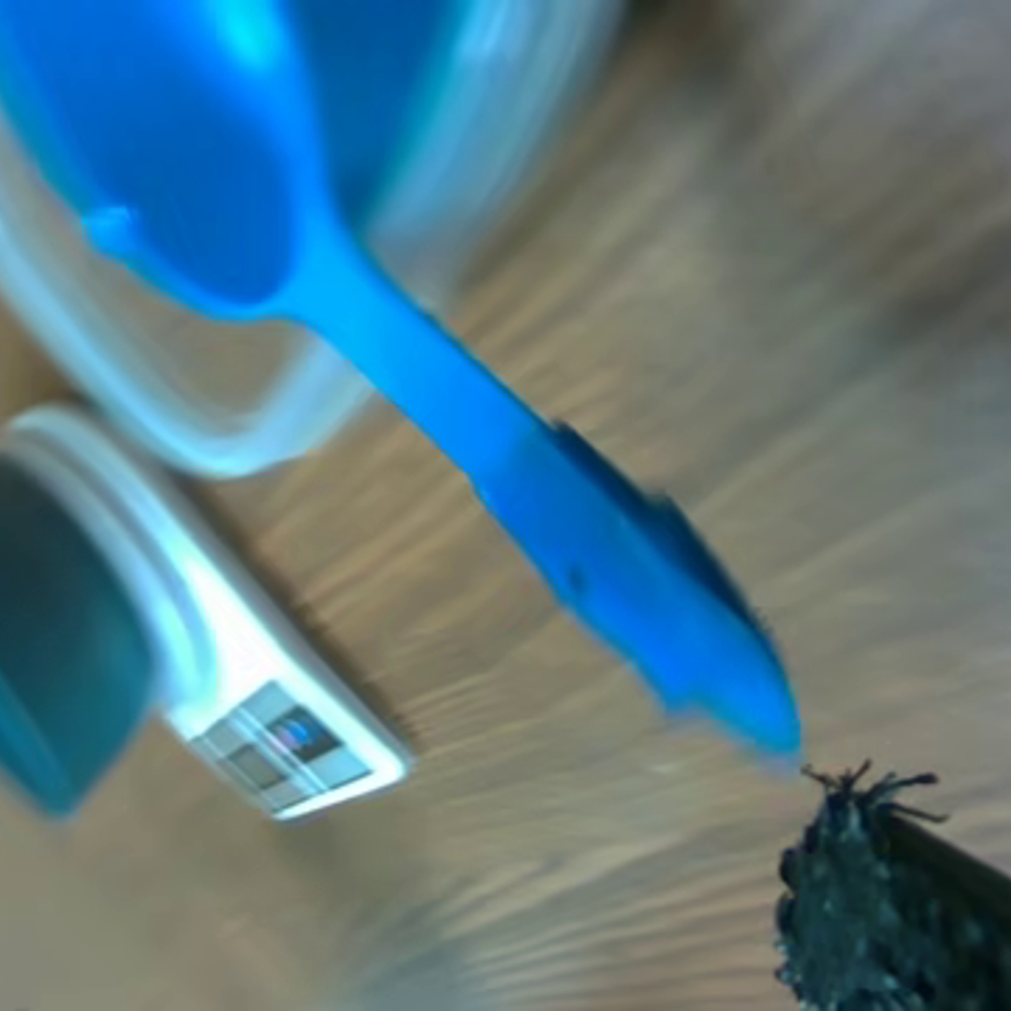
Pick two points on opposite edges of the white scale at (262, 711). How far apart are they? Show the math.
True span ≈ 21.0 cm
Opposite edges: (13, 425), (341, 798)
Span in pixels = √((341 - 13)² + (798 - 425)²) = 497 px
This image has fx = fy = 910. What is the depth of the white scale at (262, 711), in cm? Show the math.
Distance from the camera = focal length × true span / span in pixels = 910 × 21.0 / 497 = 38.5 cm
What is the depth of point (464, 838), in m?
0.372
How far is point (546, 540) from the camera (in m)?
0.111
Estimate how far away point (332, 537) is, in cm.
31.6
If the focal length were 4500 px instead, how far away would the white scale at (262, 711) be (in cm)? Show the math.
Distance from the camera = focal length × true span / span in pixels = 4500 × 21.0 / 497 = 190.1 cm
